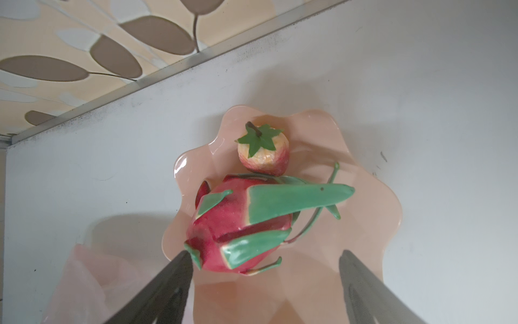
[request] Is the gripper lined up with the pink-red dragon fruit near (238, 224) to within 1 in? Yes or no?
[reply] no
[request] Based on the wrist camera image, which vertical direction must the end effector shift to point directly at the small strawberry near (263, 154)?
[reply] up
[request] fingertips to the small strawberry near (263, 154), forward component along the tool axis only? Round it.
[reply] 4 in
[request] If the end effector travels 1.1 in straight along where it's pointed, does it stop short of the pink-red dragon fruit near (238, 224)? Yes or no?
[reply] yes
